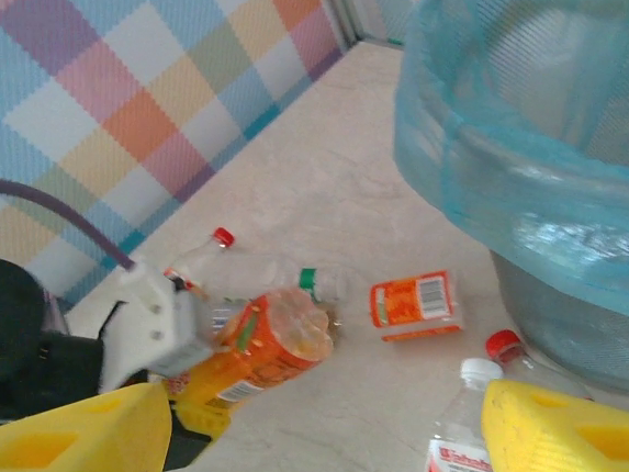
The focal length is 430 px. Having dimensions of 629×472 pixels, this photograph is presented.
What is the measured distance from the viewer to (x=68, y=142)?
641 mm

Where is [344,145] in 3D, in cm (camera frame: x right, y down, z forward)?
(4.5, -13.6, 65.0)

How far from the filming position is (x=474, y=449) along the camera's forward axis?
305 mm

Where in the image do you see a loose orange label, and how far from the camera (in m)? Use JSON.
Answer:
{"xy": [414, 304], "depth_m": 0.395}

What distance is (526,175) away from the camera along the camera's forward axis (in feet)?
0.541

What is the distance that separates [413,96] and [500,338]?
253 mm

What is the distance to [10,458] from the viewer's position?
0.220ft

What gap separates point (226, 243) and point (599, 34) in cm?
45.2

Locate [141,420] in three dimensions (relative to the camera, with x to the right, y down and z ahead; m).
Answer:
(-0.033, 0.035, 0.080)

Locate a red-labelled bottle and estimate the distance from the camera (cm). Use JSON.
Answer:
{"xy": [463, 460], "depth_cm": 30.3}

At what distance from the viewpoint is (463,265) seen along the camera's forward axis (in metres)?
0.459

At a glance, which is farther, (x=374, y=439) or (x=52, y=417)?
(x=374, y=439)

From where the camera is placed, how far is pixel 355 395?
42.7 cm

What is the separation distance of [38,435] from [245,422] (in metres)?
0.425

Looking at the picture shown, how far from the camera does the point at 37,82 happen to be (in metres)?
0.585

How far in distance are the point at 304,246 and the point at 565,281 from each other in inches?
15.60

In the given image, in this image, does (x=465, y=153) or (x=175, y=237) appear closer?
(x=465, y=153)

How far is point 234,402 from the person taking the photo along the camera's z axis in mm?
307

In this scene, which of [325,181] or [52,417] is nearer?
[52,417]
